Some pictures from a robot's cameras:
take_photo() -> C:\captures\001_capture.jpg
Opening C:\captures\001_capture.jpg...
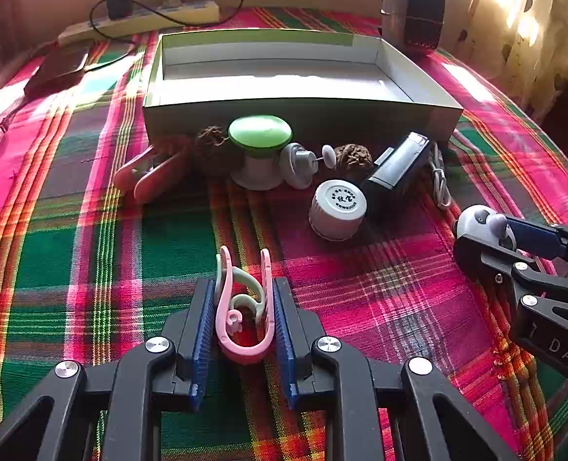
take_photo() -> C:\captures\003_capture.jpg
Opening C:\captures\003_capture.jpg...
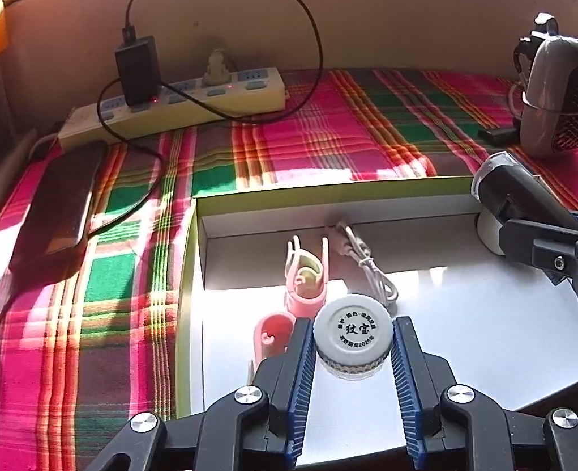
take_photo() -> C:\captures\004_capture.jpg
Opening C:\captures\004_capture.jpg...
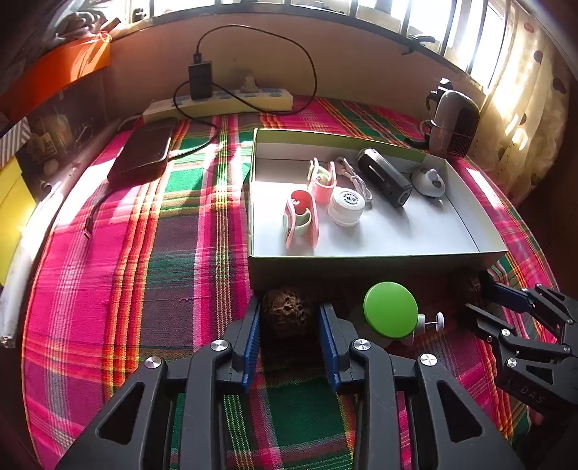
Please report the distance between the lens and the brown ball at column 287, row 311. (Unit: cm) approx. 11.0 cm
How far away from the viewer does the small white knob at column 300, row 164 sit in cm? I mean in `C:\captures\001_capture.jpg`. approx. 15.7 cm
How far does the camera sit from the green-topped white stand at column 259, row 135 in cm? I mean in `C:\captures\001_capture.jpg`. approx. 14.9 cm
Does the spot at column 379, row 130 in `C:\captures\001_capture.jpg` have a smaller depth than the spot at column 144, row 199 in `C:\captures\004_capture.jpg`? no
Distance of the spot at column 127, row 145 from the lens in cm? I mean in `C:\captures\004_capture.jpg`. approx. 21.5 cm
